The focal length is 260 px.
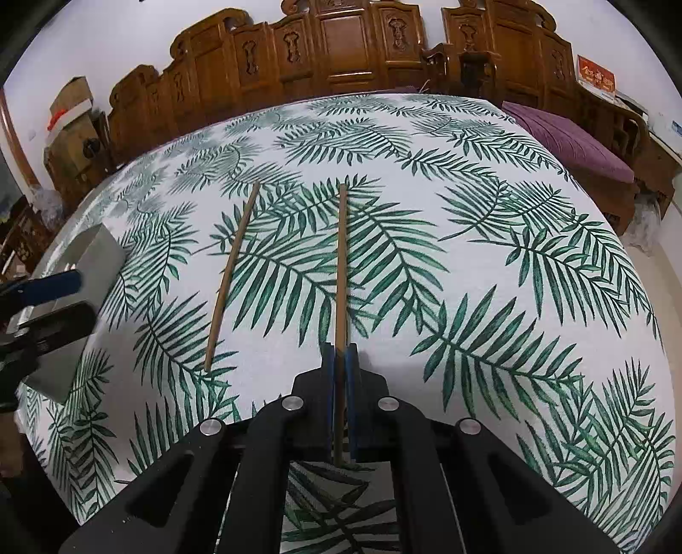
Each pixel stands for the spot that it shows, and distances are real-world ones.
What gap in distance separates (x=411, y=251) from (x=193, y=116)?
5.136 ft

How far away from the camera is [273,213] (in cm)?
22.7

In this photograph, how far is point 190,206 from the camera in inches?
10.84

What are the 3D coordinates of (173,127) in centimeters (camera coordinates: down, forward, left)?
(-95.8, 112.1, 99.3)

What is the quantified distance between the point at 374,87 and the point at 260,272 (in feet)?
3.790

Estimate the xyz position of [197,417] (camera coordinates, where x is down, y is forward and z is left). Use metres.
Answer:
(0.077, 0.124, 0.083)

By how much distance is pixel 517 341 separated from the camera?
0.122 metres

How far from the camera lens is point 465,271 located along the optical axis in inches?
6.19

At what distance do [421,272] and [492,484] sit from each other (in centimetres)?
13.4

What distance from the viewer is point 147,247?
0.240 metres

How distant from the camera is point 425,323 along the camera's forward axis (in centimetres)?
14.1

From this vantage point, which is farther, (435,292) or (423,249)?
(423,249)

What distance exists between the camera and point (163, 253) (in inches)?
8.93

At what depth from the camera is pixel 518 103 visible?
0.776m

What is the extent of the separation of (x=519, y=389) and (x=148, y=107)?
1.988 m

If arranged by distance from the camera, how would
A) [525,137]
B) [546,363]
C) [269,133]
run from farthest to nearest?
1. [269,133]
2. [525,137]
3. [546,363]

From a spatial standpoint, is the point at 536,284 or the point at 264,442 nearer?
the point at 264,442

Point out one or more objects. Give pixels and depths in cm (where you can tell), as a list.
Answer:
- purple cushion (571, 137)
- metal tray (98, 252)
- loose chopstick (227, 278): 18.7 cm
